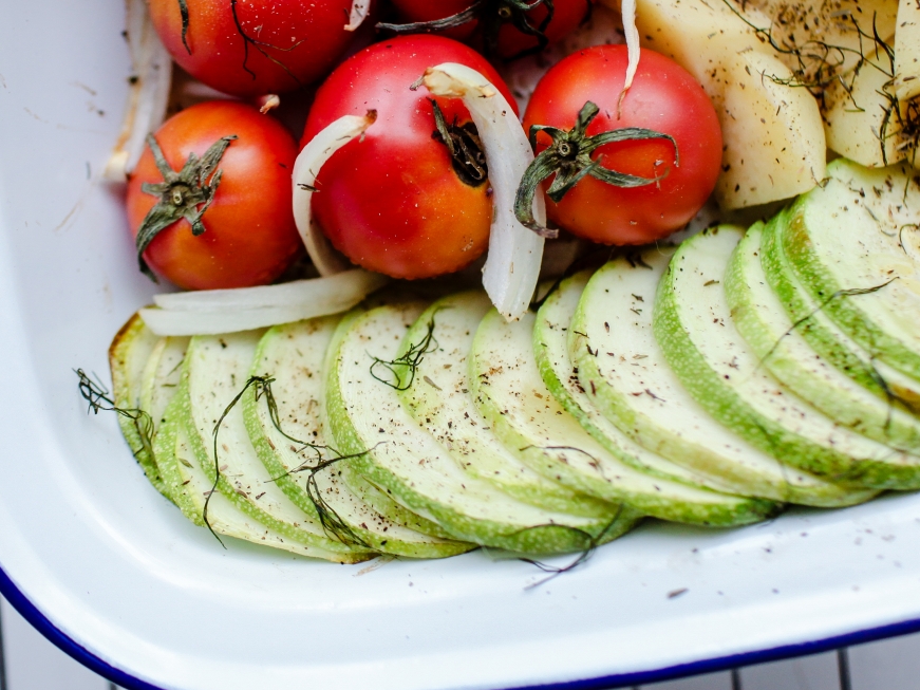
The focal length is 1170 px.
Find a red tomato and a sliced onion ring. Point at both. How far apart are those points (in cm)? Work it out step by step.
Red tomato: at (402, 163), depth ≈ 22.8 cm
Sliced onion ring: at (507, 174), depth ≈ 23.3 cm
Gap in the image plane ≈ 2.1 cm
Depth gap = 23.3 - 22.8 = 0.5 cm
Straight-line distance = sqrt(gap in the image plane^2 + depth gap^2) = sqrt(2.1^2 + 0.5^2) = 2.2 cm
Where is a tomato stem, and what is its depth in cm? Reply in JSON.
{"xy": [494, 16], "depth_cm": 24.6}
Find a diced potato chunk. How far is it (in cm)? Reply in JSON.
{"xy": [736, 89], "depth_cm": 23.7}
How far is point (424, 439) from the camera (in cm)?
23.0
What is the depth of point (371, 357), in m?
0.241
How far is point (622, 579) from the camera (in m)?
0.223
